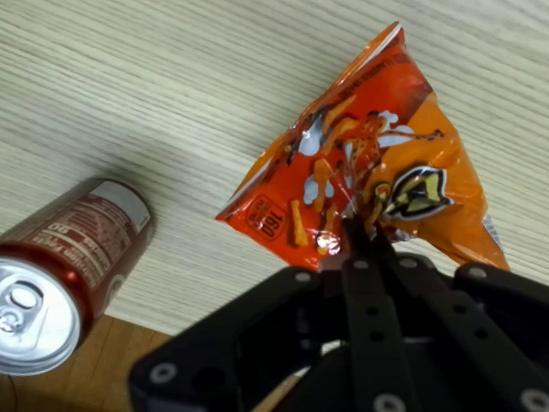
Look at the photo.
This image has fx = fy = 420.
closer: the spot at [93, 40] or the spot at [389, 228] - the spot at [389, 228]
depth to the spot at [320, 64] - 23.0 centimeters
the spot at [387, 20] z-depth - 22.2 centimeters
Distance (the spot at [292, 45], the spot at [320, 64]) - 1.8 centimeters
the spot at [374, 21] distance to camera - 22.2 centimeters
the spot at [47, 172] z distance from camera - 25.5 centimeters
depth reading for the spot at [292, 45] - 22.7 centimeters
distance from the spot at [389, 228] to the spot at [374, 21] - 13.1 centimeters
